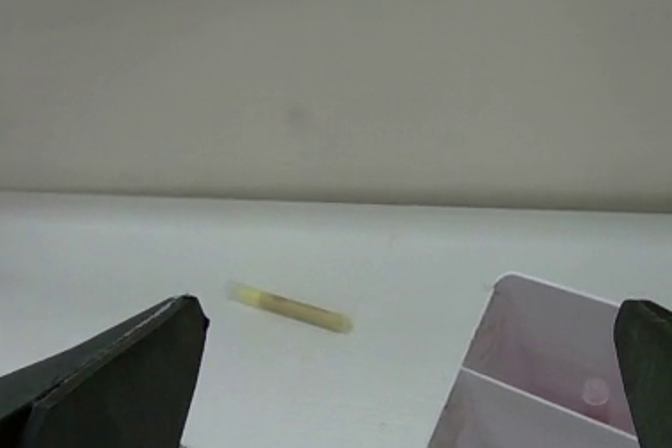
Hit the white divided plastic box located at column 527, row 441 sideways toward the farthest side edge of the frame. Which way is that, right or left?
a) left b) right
a)
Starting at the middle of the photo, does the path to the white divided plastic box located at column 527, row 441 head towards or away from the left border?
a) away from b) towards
a)
